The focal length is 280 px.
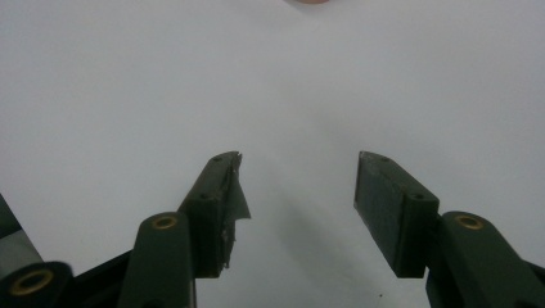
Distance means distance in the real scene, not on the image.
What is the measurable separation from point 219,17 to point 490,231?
20.0 cm

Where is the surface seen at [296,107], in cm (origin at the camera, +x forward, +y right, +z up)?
(17.5, 1.5, 2.9)

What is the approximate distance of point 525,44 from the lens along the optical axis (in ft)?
0.687

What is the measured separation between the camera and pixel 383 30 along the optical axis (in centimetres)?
20.6

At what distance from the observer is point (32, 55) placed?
0.184 m

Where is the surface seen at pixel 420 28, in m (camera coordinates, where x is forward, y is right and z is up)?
(0.209, 0.112, 0.094)

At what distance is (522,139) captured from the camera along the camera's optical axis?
17.4 centimetres

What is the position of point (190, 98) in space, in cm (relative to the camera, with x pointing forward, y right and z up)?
(17.4, -5.1, 3.5)

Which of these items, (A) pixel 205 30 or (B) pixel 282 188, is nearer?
(B) pixel 282 188

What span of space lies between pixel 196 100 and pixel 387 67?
0.429ft

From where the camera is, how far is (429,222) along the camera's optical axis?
0.072 meters

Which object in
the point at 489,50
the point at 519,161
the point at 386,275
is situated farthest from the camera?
the point at 489,50

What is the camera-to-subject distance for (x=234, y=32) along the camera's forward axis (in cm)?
19.5

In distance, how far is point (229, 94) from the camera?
0.176 m

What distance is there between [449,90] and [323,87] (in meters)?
0.086

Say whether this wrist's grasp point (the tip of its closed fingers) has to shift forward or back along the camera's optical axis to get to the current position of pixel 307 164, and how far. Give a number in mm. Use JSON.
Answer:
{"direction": "forward", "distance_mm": 49}

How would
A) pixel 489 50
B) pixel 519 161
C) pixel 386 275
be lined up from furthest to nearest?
pixel 489 50 > pixel 519 161 > pixel 386 275

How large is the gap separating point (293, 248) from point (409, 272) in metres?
0.074

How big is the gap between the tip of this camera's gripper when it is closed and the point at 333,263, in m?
0.062

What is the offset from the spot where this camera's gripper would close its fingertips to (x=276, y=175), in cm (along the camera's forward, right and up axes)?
(4.6, -0.6, -0.6)

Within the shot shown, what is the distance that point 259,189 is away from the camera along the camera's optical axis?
0.155 m

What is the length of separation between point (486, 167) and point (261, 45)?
0.527 ft

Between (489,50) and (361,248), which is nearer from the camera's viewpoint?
(361,248)

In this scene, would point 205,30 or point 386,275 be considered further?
point 205,30

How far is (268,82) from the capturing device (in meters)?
0.180

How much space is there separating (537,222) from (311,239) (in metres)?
0.126

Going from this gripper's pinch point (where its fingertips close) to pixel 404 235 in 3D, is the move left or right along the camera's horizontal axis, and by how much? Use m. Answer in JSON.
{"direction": "right", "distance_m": 0.026}
